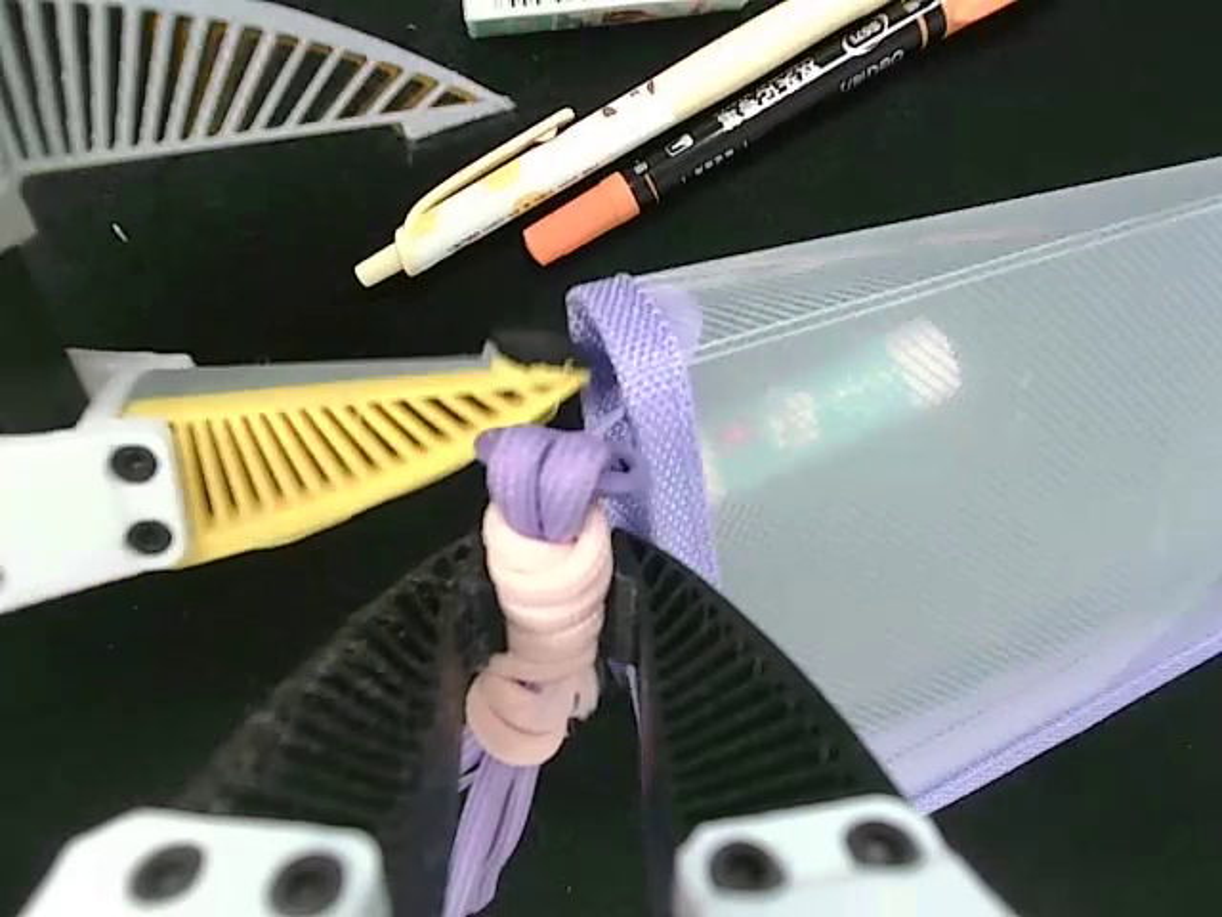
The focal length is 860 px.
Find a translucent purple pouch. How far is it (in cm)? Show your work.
Position in the image: (917, 461)
Endpoints: (931, 218), (1040, 752)
Span in pixels = √((1040 - 931)² + (752 - 218)²) = 545 px
Physical span ≈ 15.3 cm
Distance from the camera = focal length · physical span / span in pixels = 860 · 15.3 / 545 = 24.1 cm
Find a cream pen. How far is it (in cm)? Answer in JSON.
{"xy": [632, 113], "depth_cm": 19.2}
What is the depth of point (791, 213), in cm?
20.8
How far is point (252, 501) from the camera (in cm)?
13.3
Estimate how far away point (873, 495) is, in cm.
22.5
